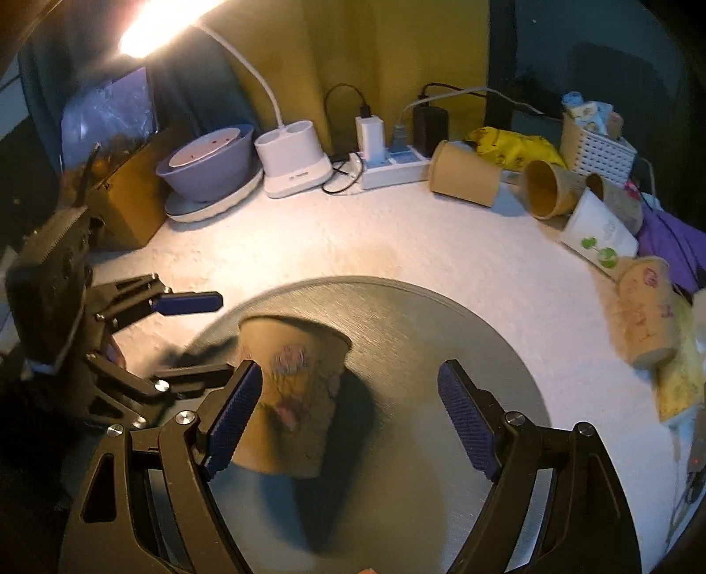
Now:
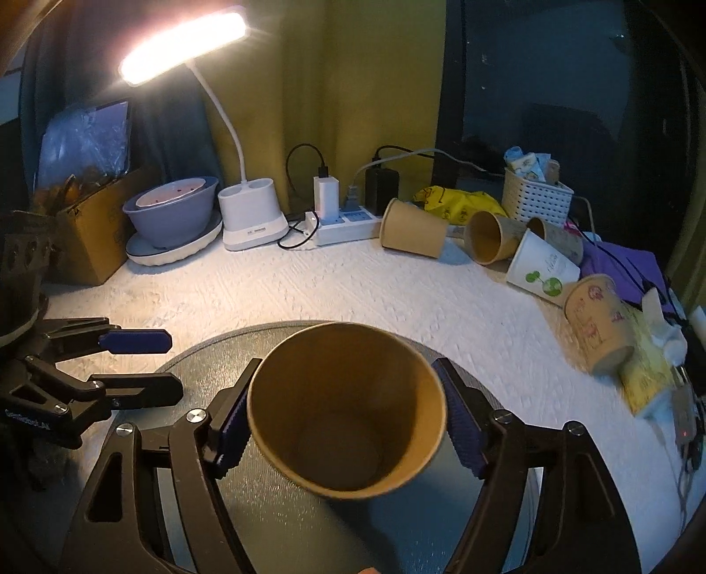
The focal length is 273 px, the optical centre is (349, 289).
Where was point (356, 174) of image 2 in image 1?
[403, 112]
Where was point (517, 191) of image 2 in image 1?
[577, 142]
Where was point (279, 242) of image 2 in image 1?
[323, 186]
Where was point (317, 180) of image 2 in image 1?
[359, 120]
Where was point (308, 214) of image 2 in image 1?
[352, 156]
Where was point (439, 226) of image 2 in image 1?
[492, 173]
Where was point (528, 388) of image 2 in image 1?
[566, 370]
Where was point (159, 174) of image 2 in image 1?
[192, 127]
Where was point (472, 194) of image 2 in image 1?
[529, 139]
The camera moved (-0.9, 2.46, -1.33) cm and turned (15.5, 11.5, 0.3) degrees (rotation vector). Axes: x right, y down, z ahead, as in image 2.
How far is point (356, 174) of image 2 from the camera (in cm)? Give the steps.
In image 1: (403, 112)
Lens distortion: too large to triangulate
Estimated depth ≈ 37.3 cm
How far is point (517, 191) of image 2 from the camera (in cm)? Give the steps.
In image 1: (577, 142)
Lens distortion: too large to triangulate
Estimated depth ≈ 32.4 cm
